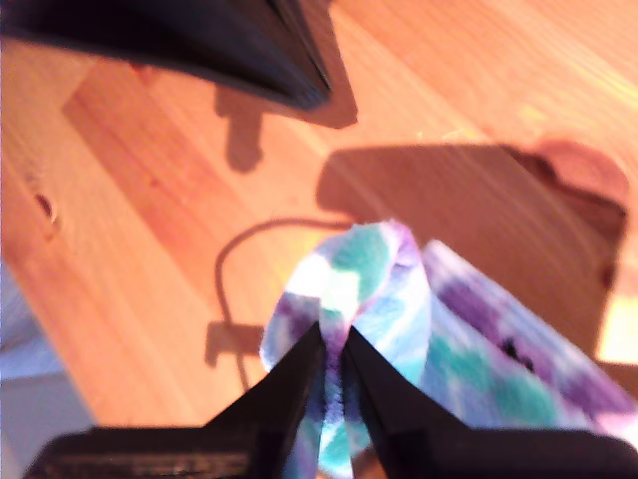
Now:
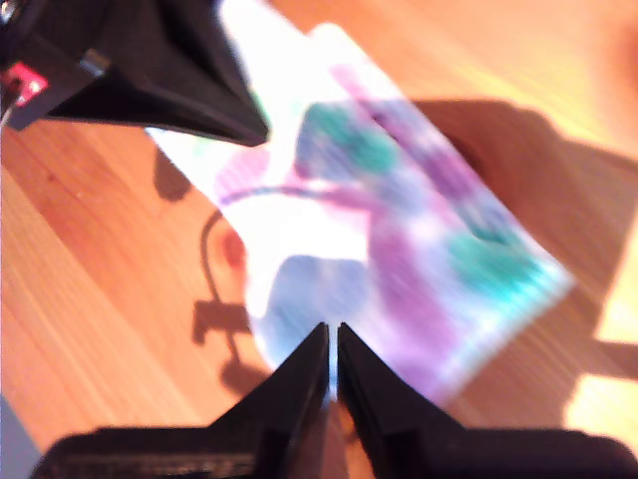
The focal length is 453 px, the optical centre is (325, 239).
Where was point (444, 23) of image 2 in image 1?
[583, 38]
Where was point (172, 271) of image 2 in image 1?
[278, 280]
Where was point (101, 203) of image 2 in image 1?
[206, 209]
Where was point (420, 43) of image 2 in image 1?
[557, 57]
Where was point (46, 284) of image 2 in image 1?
[142, 289]
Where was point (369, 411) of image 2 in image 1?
on the gripper
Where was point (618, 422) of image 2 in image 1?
out of view
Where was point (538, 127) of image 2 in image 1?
out of view
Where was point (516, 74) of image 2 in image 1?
out of view
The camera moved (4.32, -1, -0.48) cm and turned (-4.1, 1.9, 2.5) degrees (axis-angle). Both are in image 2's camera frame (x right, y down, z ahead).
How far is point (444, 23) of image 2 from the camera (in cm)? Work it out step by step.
Match in image 1: (583, 38)
Lens distortion: small
Corrected for the turn = (583, 38) rotated by (4.1, -1.9, -2.5) degrees = (562, -9)
Disparity in x = 562 − 444 = 118 px
Pixels from centre = 562 − 325 = 237 px
Depth = (focal length × move right − pixels from centre × move ahead) ÷ disparity = (453 × 4.32 − 237 × (-0.48)) ÷ 118 = (1956.96 − (-113.76)) ÷ 118 = 2070.72 ÷ 118 = 17.5 cm
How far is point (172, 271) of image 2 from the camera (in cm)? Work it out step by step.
Match in image 1: (278, 280)
Lens distortion: small
Corrected for the turn = (278, 280) rotated by (4.1, -1.9, -2.5) degrees = (264, 250)
Disparity in x = 264 − 172 = 92 px
Pixels from centre = 264 − 325 = -61 px
Depth = (focal length × move right − pixels from centre × move ahead) ÷ disparity = (453 × 4.32 − (-61) × (-0.48)) ÷ 92 = (1956.96 − 29.28) ÷ 92 = 1927.68 ÷ 92 = 21.0 cm
